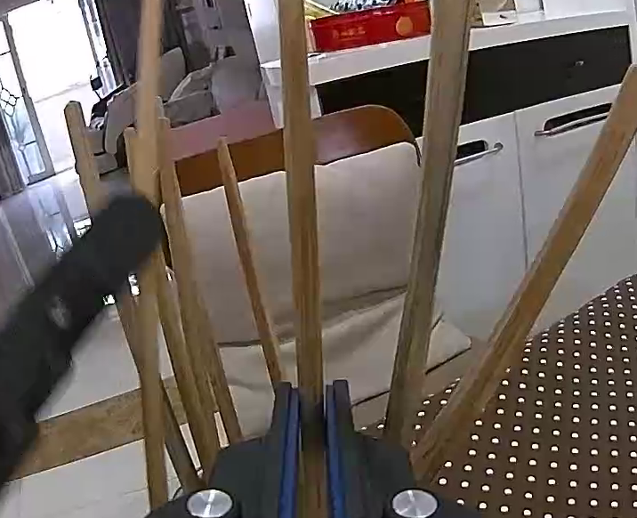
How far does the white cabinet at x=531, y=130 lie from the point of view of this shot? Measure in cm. The distance between the lens and the white cabinet at x=531, y=130 is 114.9 centimetres.
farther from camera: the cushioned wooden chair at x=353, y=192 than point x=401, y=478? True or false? true
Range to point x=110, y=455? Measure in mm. The distance from the camera to point x=110, y=455 is 1474 millimetres.
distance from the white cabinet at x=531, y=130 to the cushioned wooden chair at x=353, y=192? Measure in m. The direct distance between the white cabinet at x=531, y=130 and the cushioned wooden chair at x=353, y=192 works out to 0.563 metres.
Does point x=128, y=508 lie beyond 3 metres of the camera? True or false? false
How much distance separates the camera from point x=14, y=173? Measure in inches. Point x=14, y=173 sits 193.8 inches from the camera.
